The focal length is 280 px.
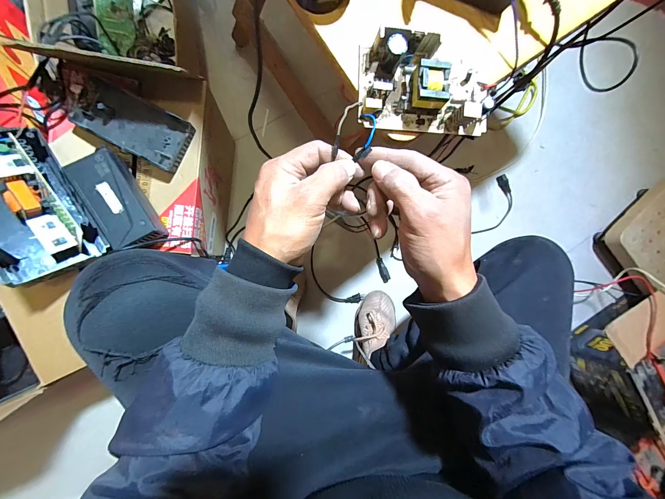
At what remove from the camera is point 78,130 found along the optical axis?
0.478 meters

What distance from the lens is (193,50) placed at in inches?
25.10

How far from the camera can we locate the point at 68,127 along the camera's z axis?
1.554 ft

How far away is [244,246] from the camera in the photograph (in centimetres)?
23.0

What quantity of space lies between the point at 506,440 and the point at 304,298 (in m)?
0.591

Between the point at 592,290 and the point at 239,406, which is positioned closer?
the point at 239,406

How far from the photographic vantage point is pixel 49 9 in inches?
22.71

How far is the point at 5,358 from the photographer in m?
0.554

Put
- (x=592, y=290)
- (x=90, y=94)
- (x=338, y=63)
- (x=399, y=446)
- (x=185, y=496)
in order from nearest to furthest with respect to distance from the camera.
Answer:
1. (x=185, y=496)
2. (x=338, y=63)
3. (x=399, y=446)
4. (x=90, y=94)
5. (x=592, y=290)

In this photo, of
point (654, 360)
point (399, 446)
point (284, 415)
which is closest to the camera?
point (284, 415)

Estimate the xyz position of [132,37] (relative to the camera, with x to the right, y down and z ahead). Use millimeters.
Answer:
(-485, -516, 692)

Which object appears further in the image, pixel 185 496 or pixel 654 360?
pixel 654 360

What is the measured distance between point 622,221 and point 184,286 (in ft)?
3.883

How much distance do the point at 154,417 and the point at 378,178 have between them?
0.257 metres

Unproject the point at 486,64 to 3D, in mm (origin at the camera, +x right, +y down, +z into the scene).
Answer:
(151, -181, 278)

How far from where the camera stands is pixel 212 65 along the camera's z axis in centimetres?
78.2

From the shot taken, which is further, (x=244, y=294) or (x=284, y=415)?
(x=284, y=415)

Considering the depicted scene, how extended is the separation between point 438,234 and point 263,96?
0.756 m

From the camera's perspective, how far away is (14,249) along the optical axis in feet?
1.349

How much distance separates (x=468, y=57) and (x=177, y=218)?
48.2 cm

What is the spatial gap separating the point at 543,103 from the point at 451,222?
948 mm

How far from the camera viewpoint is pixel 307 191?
0.225 m

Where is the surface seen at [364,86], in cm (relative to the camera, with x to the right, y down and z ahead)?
(2.9, -15.0, 26.1)
